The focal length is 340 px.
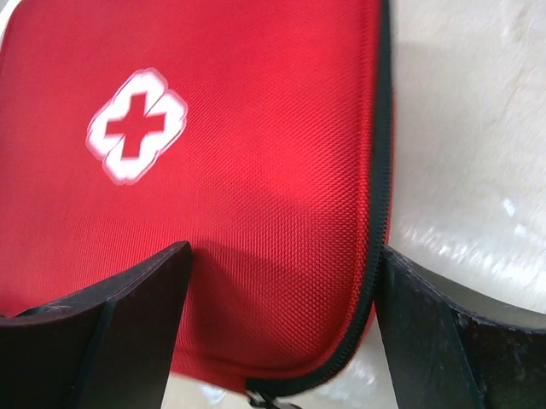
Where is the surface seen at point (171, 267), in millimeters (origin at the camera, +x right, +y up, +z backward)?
(-39, -21, -121)

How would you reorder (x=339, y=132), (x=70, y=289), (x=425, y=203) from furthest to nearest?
(x=425, y=203) → (x=70, y=289) → (x=339, y=132)

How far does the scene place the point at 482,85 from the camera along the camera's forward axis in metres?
0.21

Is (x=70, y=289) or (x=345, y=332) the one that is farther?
(x=70, y=289)

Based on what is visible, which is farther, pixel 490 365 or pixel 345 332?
pixel 345 332

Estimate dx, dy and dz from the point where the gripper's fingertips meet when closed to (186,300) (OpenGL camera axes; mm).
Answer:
(-41, -23, -1)

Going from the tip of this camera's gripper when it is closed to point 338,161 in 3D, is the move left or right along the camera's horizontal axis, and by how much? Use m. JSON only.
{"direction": "right", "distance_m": 0.023}

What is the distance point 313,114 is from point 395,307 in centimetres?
7.9

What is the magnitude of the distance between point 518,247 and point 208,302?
170mm

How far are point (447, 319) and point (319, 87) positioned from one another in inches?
3.93

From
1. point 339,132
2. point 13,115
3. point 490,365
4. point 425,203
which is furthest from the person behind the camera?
point 13,115

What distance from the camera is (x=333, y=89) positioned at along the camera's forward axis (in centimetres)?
13.4

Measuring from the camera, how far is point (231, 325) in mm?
139

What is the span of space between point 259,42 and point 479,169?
146mm

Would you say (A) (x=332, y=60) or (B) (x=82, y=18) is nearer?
(A) (x=332, y=60)

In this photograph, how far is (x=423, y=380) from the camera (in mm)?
87

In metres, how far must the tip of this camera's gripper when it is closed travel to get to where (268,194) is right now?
0.03

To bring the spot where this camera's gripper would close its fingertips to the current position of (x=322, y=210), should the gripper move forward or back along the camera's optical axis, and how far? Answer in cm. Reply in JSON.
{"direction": "back", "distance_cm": 2.3}

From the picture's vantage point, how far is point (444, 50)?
21.8 cm

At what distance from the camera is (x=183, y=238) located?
154mm

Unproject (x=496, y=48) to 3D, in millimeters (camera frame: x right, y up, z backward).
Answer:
(135, 100, -207)

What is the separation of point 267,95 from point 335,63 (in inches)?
1.25

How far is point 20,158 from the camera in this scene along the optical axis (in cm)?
22.2

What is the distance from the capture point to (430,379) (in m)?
0.08

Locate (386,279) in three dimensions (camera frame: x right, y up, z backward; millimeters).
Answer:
(37, -24, -116)

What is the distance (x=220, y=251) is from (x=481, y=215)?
0.499 feet

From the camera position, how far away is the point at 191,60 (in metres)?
0.17
